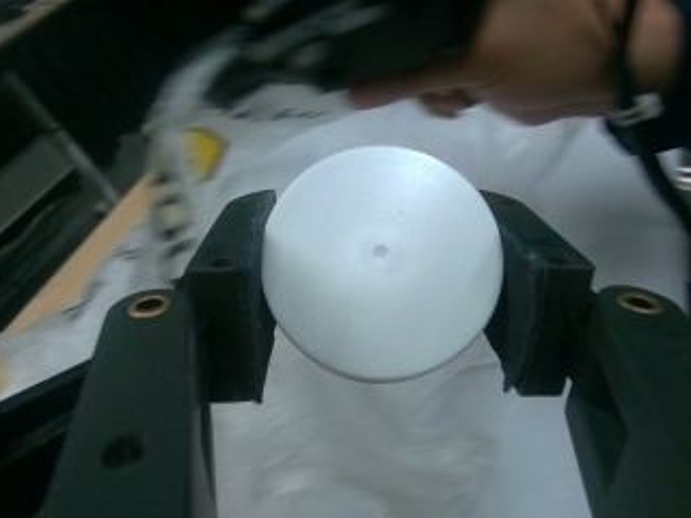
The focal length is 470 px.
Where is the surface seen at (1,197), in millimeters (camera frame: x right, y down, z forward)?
(-1126, -201, 1514)

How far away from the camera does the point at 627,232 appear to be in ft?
1.077

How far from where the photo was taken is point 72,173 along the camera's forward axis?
196.4 cm

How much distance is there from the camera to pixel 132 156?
6.955 ft

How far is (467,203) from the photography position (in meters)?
0.097

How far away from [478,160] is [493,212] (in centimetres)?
34.2

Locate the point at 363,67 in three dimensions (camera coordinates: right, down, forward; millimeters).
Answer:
(7, -72, 177)

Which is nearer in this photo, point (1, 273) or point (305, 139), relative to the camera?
point (305, 139)

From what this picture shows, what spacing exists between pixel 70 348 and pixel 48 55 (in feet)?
6.365

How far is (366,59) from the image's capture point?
6.85 inches

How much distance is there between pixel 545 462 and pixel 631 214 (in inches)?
7.68

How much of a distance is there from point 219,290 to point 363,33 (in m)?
0.125

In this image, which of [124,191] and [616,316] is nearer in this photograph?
[616,316]

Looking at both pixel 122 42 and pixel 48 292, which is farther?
pixel 122 42

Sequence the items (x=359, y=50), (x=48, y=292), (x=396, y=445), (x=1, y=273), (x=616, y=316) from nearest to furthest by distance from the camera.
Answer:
(x=616, y=316)
(x=359, y=50)
(x=396, y=445)
(x=48, y=292)
(x=1, y=273)

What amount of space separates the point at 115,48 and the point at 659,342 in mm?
2465

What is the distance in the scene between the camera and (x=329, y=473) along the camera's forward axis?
27.5cm

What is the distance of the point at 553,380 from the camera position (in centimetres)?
8.7

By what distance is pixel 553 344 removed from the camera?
84 mm

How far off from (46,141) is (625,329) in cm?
192.9

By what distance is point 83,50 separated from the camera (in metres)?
1.967

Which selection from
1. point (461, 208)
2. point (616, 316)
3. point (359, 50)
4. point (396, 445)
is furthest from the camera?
point (396, 445)

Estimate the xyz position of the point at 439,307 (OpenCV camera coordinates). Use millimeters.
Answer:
(18, 9, 91)
